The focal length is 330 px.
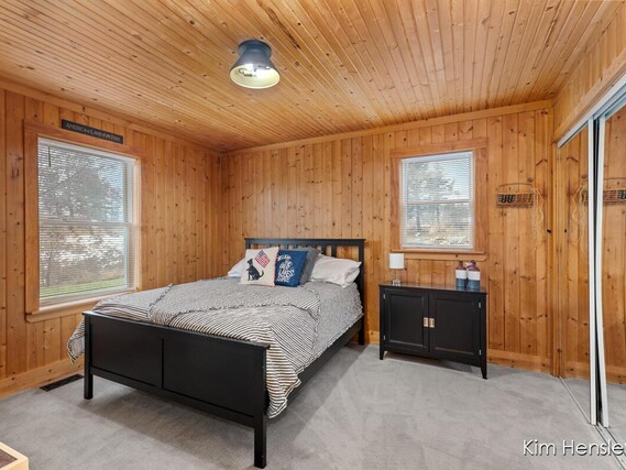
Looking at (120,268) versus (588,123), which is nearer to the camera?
(588,123)

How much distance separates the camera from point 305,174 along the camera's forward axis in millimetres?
4277

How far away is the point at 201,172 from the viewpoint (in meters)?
4.47

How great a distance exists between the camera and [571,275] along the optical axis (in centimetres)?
281

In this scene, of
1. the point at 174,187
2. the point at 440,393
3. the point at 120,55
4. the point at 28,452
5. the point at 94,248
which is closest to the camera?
the point at 28,452

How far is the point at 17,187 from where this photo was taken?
2.61 meters

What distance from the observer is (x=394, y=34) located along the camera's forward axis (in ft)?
6.80

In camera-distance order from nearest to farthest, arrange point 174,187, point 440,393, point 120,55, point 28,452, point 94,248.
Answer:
point 28,452 < point 120,55 < point 440,393 < point 94,248 < point 174,187

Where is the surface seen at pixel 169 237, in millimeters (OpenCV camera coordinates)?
(-1788, 28, 4001)

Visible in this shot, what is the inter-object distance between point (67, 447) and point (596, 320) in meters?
3.44

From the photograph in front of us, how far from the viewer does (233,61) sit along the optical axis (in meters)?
2.33

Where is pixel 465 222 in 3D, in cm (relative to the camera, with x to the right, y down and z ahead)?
(161, -13, 354)

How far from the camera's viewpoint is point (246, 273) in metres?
3.57

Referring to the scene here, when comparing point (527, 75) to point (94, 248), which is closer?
point (527, 75)

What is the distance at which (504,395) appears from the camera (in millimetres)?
2673

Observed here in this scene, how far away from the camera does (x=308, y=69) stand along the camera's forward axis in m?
2.50

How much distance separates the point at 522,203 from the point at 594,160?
1006 millimetres

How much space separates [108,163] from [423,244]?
3513mm

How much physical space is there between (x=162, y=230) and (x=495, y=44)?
3.66 metres

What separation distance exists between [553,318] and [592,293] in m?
0.94

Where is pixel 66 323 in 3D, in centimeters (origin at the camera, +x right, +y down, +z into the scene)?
(-232, 83, 297)

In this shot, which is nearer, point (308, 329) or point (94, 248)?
point (308, 329)

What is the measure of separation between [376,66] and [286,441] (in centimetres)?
266
